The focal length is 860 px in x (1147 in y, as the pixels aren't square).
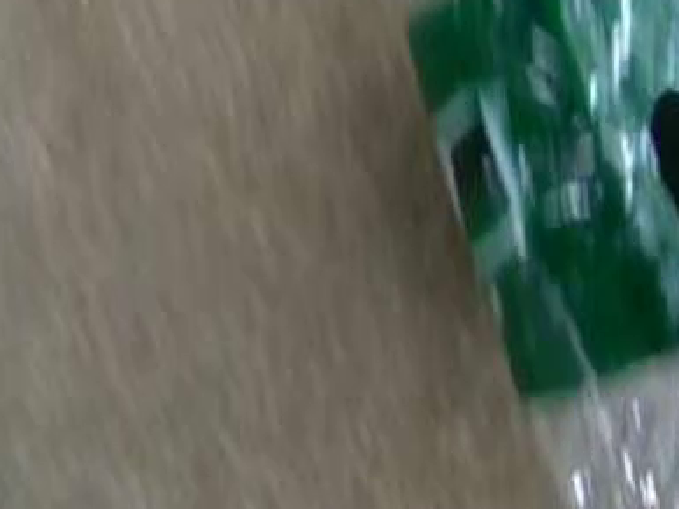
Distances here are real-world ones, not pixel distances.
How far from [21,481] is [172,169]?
7.4cm

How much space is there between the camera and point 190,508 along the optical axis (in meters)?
0.231

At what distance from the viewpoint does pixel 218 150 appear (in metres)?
0.225

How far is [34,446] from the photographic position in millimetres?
224

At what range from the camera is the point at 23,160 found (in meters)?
0.218

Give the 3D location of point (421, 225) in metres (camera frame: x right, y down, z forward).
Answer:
(0.022, -0.006, 0.234)

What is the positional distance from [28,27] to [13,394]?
73mm

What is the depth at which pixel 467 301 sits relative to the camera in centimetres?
23.7

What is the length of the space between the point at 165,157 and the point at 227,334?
39 mm

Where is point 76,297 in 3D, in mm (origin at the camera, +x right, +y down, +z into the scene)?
(-70, 9, 223)

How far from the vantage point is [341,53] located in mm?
227

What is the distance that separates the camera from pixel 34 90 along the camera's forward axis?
0.216 m

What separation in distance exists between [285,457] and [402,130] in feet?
0.239

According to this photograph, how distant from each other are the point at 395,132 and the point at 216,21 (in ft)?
0.174

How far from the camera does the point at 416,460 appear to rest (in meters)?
0.238

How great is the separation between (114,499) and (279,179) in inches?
3.05

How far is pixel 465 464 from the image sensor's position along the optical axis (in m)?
0.240

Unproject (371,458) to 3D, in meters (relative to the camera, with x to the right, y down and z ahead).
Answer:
(0.008, 0.040, 0.236)
